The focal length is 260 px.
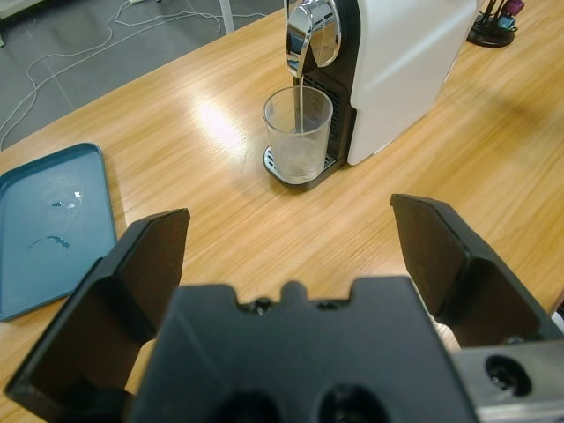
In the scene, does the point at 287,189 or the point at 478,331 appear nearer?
the point at 478,331

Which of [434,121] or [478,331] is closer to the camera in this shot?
[478,331]

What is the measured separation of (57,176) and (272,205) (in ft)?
1.068

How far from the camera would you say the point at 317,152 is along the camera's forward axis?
0.295 meters

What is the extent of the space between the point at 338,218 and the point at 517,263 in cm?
20.8

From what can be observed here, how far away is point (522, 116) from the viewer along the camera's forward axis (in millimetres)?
397

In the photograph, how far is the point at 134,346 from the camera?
0.083 m

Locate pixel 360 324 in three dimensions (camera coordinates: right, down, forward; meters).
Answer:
(0.014, 0.018, 0.049)

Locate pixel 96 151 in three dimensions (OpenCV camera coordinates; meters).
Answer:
(-0.293, -0.118, 0.399)

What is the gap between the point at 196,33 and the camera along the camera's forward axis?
195.5 centimetres

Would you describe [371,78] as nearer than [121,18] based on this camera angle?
Yes

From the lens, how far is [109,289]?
73 mm

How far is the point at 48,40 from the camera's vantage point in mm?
2055

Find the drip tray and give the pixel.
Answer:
[270,161]

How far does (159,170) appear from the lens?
15.08 inches

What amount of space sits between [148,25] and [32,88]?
0.966 metres

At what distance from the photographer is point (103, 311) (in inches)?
2.84

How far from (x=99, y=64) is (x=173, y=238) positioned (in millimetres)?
2454
